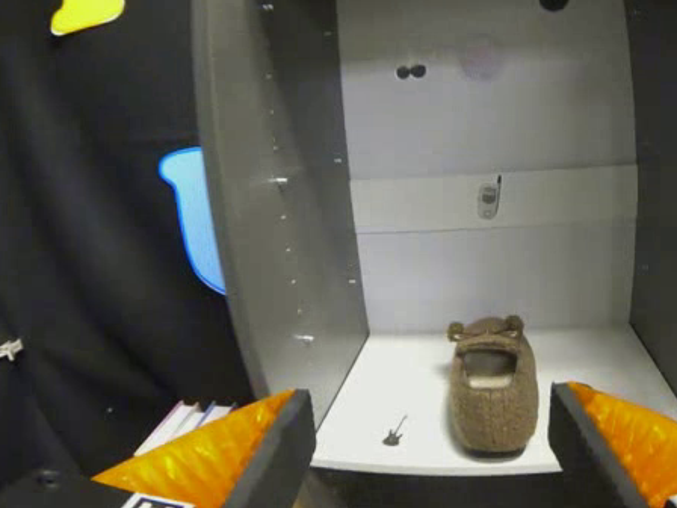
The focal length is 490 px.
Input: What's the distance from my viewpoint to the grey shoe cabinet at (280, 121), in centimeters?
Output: 39.2cm
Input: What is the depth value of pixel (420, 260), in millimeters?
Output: 588mm
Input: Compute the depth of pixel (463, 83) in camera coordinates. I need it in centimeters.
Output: 51.0cm
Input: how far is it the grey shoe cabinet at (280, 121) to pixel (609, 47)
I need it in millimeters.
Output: 378mm
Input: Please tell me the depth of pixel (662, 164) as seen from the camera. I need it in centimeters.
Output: 38.6cm
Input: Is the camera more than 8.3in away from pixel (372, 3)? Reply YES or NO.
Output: YES
